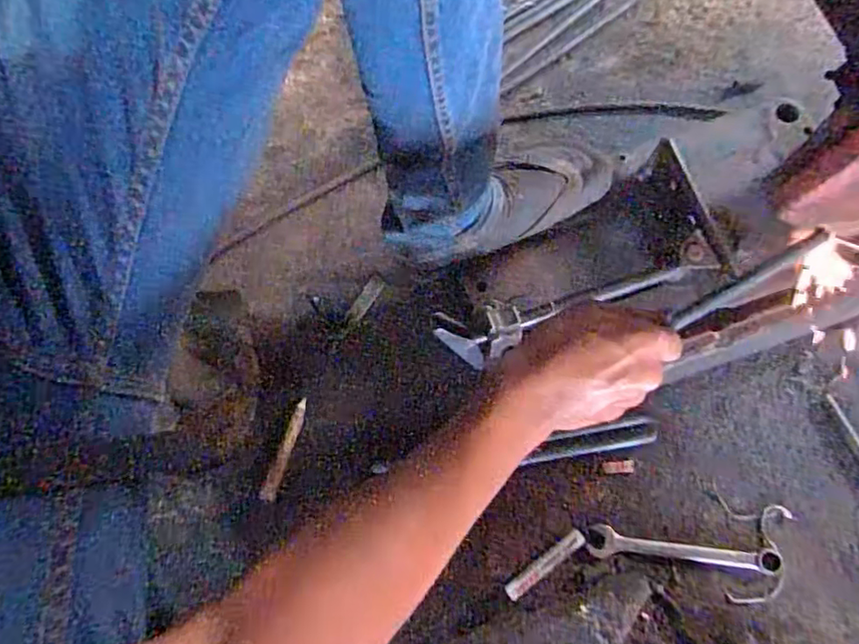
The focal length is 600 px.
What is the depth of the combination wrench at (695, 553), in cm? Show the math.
Edge pixels: (587, 539), (782, 560)
Actual span parallel to the image plane ≈ 20.5 cm
Span in the image = √((782 − 587)² + (560 − 539)²) = 196 px
Depth = focal length × actual span / span in the image = 600 × 20.5 / 196 = 62.8 cm
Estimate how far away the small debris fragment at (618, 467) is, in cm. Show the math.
Edge pixels: (601, 468), (635, 466)
Actual span parallel to the image plane ≈ 3.7 cm
Span in the image = √((635 − 601)² + (468 − 466)²) = 34 px
Depth = focal length × actual span / span in the image = 600 × 3.7 / 34 = 65.3 cm
